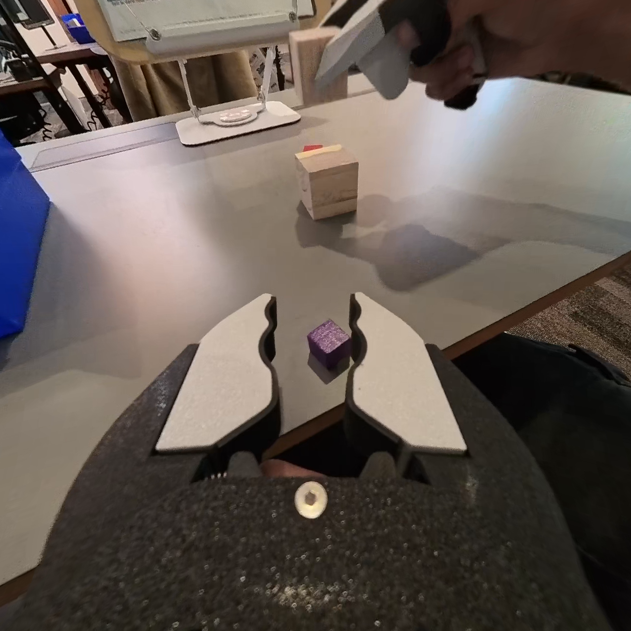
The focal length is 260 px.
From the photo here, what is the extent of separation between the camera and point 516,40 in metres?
0.205

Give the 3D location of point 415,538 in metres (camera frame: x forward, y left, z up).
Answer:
(0.044, -0.017, -0.037)

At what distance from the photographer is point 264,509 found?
0.048 metres

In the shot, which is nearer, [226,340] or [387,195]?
[226,340]

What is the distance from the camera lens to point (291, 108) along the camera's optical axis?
0.558 metres

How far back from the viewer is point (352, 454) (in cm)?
16.0

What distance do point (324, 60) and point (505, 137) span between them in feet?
1.072

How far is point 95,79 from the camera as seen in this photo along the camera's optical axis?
8.360 ft

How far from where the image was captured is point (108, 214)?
1.083 ft

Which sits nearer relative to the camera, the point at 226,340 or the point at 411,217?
the point at 226,340

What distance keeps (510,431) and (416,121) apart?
53.7cm

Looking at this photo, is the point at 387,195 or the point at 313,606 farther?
the point at 387,195

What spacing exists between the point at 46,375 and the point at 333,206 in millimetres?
278

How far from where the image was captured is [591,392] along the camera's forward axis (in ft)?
0.926

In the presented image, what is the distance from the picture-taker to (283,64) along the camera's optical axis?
373.0cm

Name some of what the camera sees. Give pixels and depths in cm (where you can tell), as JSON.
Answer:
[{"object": "grey bench", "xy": [143, 259], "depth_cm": 26.7}, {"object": "small purple cube", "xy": [329, 343], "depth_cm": 16.4}, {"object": "plain wooden cube", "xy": [329, 186], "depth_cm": 26.2}, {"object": "red cube", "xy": [312, 147]}]

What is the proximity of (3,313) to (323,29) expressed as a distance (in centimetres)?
33.0

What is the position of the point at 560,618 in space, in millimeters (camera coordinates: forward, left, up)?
(37, -34, -42)
